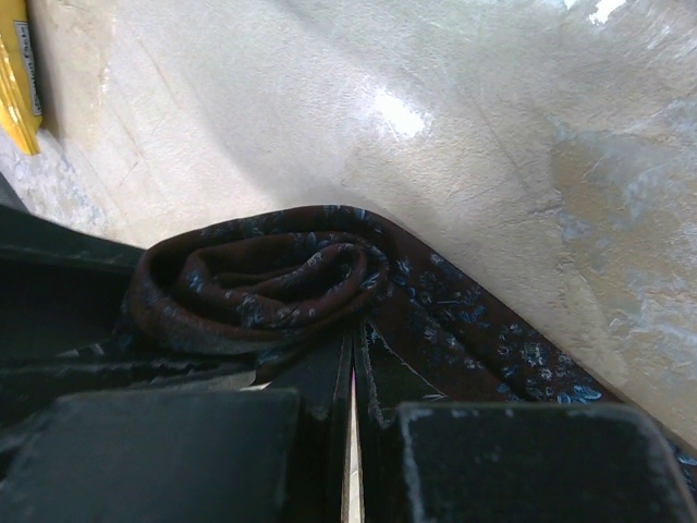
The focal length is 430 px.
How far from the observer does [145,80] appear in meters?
0.202

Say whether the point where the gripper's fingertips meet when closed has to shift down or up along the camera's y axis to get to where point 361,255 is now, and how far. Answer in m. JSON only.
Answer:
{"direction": "up", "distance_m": 0.022}

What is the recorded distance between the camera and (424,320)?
14.4cm

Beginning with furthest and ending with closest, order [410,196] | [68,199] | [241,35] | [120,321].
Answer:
[68,199] → [241,35] → [410,196] → [120,321]

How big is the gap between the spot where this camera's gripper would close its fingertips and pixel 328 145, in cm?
6.2

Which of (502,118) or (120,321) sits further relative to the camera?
(502,118)

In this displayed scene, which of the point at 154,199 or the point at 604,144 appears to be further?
the point at 154,199

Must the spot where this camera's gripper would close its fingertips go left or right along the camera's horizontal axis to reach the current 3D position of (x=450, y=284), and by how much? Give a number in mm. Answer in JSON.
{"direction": "right", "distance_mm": 32}

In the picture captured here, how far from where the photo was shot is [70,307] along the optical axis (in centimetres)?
9.4

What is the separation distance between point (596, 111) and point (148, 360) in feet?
0.388

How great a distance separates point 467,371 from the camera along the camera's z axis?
5.48 inches

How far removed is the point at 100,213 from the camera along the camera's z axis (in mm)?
262

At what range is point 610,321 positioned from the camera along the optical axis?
0.116 meters

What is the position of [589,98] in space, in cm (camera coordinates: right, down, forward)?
(5.8, -4.2, 10.5)

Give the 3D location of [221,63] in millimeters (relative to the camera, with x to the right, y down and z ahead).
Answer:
(-55, -82, 171)

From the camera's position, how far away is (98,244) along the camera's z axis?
0.301 ft

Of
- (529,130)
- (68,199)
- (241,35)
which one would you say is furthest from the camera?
(68,199)

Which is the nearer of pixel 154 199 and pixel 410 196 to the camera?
pixel 410 196

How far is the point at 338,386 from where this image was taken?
0.085m

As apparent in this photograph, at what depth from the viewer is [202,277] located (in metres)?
0.095

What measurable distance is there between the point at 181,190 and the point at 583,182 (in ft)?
0.577

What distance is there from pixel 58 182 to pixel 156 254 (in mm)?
251

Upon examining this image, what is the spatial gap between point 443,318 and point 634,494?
113 mm

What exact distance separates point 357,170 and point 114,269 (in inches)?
3.34

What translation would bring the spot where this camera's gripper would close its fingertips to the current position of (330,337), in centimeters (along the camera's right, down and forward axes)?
(-0.6, 0.1, -3.2)

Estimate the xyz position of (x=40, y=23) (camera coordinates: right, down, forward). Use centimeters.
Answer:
(-18.0, -13.9, 24.1)

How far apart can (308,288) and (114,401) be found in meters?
0.082
